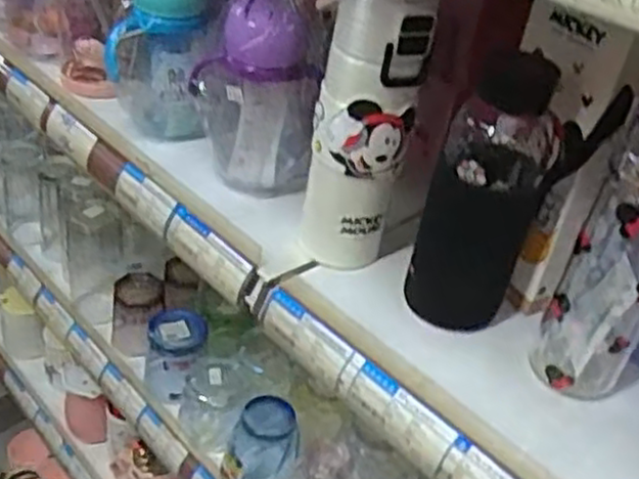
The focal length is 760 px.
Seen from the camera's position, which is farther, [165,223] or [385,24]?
[165,223]

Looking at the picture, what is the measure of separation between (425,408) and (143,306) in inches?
18.56

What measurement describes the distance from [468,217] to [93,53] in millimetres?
422

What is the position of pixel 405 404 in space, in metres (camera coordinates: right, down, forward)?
(0.055, 0.107, 0.495)

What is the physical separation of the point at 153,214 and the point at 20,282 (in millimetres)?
449

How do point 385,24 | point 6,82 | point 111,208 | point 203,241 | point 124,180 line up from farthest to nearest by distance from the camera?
1. point 111,208
2. point 6,82
3. point 124,180
4. point 203,241
5. point 385,24

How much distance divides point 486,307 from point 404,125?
0.468ft

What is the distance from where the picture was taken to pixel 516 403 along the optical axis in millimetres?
522

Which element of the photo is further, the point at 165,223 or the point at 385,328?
the point at 165,223

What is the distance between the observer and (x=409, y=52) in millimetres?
495

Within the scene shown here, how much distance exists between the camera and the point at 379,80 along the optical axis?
0.504m

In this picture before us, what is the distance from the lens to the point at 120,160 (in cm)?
68.1

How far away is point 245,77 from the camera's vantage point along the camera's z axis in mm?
611

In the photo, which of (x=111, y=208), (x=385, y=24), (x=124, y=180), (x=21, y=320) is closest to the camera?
(x=385, y=24)

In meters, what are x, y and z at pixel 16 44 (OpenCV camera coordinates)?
(-0.332, -0.214, 0.812)

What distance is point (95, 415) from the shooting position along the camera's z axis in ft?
3.551

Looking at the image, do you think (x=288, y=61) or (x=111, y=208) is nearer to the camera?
(x=288, y=61)

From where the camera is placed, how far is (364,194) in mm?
567

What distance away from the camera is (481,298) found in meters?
0.547

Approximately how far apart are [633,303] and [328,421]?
377mm

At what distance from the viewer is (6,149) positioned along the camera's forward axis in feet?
3.241

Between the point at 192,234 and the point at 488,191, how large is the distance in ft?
0.789

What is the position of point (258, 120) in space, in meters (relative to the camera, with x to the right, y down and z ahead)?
(-0.054, -0.104, 0.661)
